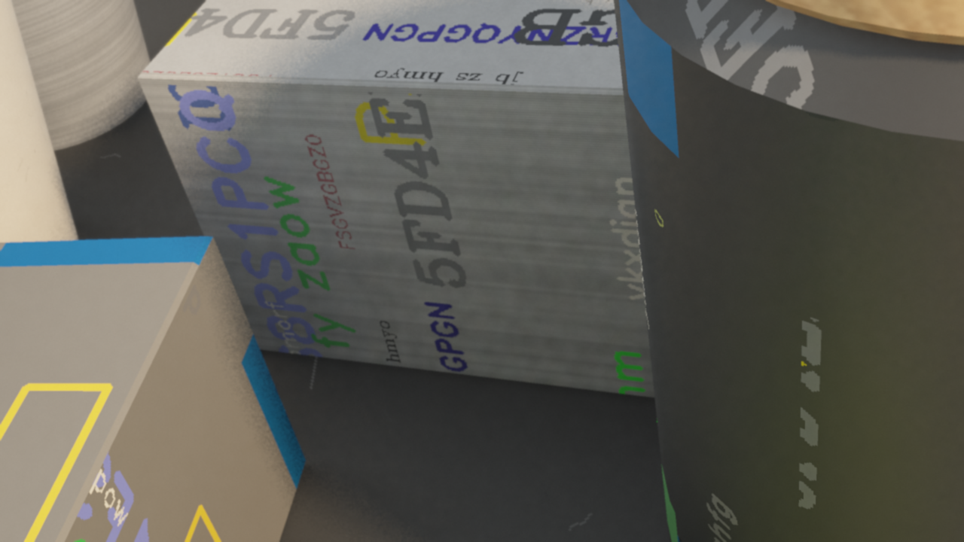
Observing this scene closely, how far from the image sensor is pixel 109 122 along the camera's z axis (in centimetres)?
36.1

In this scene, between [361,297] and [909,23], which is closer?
[909,23]

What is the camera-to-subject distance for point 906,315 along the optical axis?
0.102 m

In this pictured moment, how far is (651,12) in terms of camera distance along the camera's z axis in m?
0.109

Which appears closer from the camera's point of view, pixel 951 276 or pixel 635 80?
pixel 951 276

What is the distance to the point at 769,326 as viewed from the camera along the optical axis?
4.51 inches

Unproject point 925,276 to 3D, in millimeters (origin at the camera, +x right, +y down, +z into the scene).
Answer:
(37, 0, 99)

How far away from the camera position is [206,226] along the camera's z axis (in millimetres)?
250

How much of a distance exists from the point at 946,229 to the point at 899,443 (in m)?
0.028

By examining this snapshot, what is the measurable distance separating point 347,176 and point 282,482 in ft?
0.205

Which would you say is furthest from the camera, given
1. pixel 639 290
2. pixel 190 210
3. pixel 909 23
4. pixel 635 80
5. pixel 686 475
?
pixel 190 210

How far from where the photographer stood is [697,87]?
0.104m

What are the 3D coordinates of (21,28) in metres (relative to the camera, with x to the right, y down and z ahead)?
(-0.129, -0.068, 0.328)

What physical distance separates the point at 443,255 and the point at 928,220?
14.6 cm

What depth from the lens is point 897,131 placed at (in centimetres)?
9.1

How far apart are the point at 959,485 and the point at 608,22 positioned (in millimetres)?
119

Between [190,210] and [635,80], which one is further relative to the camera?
[190,210]

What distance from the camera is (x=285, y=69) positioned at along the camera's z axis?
0.714 feet

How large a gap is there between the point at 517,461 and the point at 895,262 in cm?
14.7

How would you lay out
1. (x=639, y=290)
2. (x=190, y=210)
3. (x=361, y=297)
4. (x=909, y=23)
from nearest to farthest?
(x=909, y=23) < (x=639, y=290) < (x=361, y=297) < (x=190, y=210)

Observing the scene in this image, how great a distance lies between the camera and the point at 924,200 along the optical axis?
9.4 centimetres

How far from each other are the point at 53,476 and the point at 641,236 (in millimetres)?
92

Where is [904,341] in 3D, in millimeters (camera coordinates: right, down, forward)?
(38, 6, 104)
